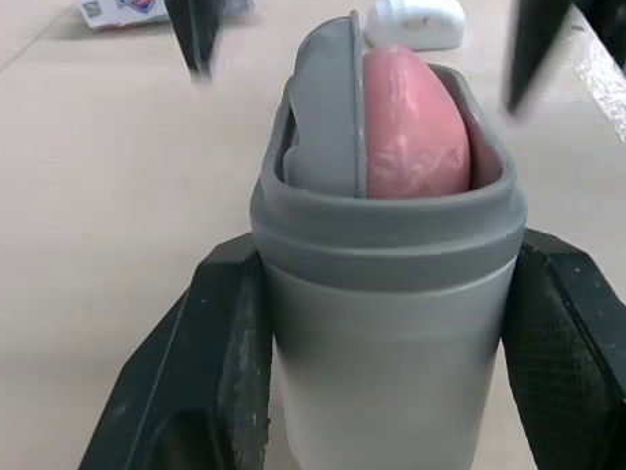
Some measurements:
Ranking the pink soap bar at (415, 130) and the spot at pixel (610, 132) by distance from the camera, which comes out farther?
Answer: the spot at pixel (610, 132)
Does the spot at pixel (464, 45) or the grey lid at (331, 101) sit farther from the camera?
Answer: the spot at pixel (464, 45)
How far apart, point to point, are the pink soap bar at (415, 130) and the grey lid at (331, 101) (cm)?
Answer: 1.3 centimeters
